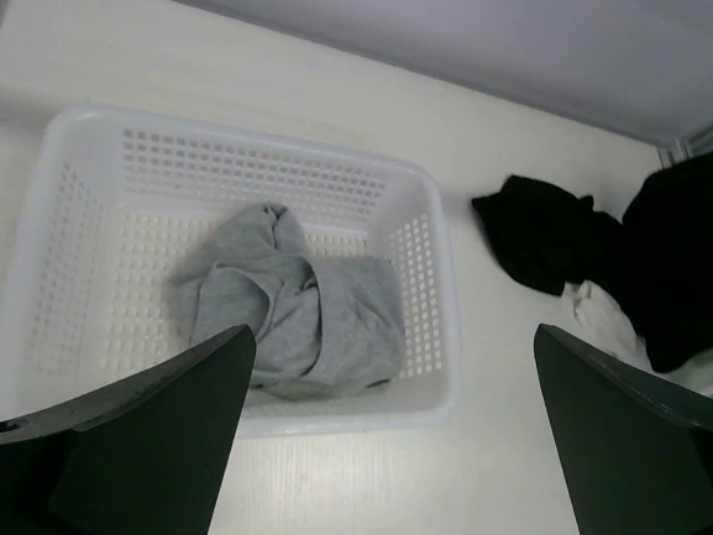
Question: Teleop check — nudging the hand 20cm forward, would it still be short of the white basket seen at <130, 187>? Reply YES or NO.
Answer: YES.

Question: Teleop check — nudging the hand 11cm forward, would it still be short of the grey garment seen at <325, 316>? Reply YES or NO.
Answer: YES.

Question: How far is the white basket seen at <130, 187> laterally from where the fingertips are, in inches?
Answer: Left by 10.0in.

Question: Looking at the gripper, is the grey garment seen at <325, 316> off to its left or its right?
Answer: Left.

